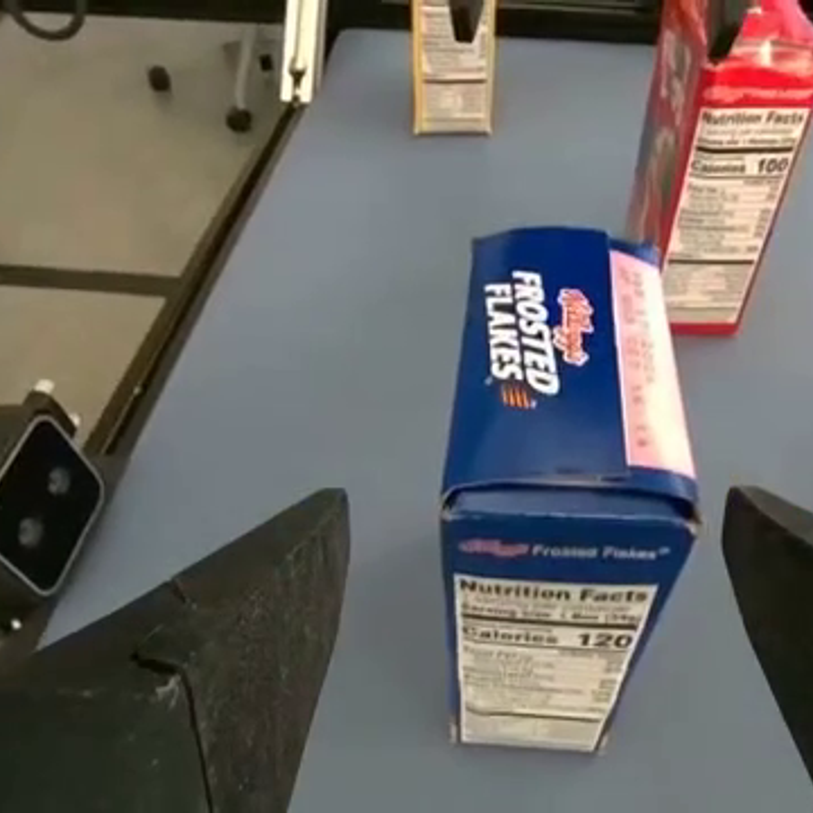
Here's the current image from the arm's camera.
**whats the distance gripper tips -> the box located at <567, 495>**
Around 1.2cm

